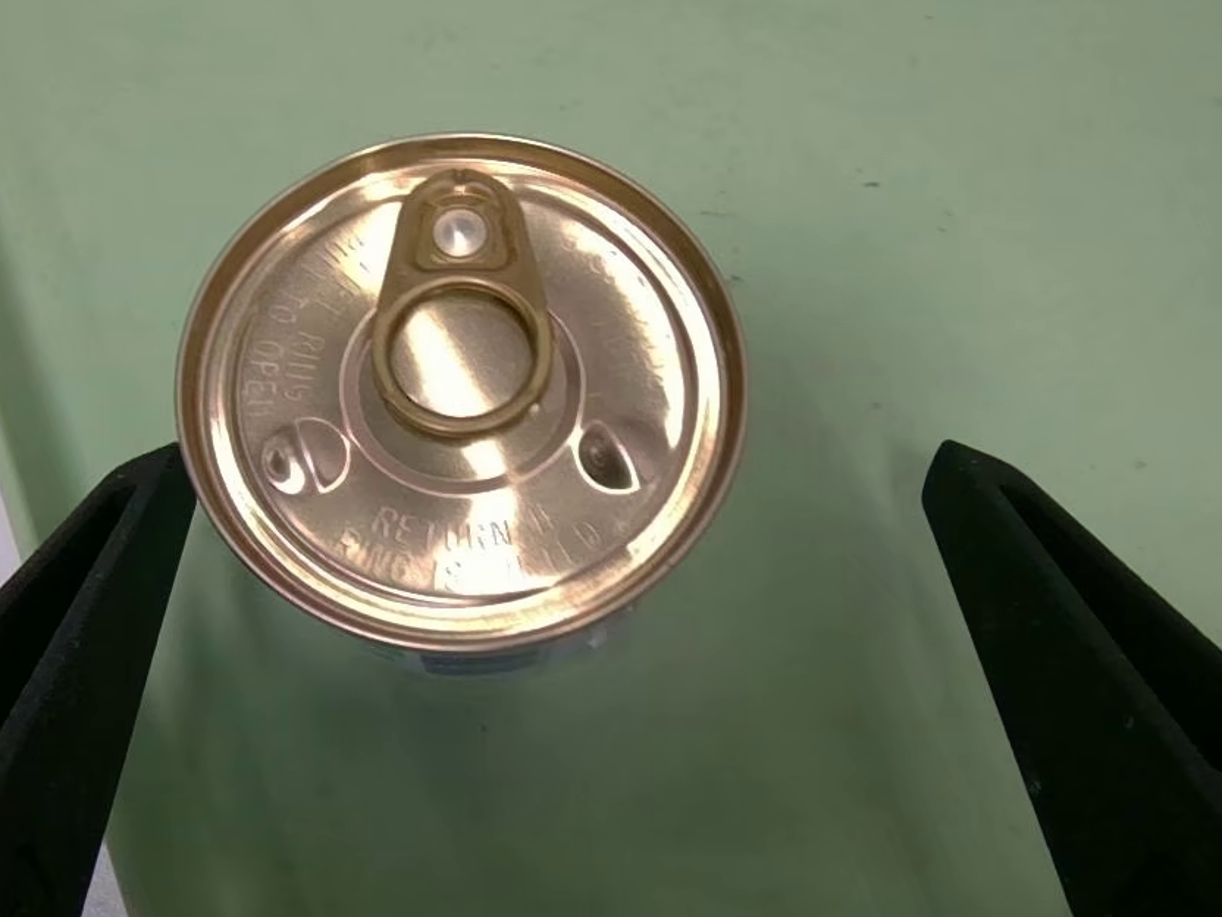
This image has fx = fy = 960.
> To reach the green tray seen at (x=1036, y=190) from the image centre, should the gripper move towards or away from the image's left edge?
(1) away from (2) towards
1
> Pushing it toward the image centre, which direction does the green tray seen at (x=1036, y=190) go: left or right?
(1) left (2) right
1
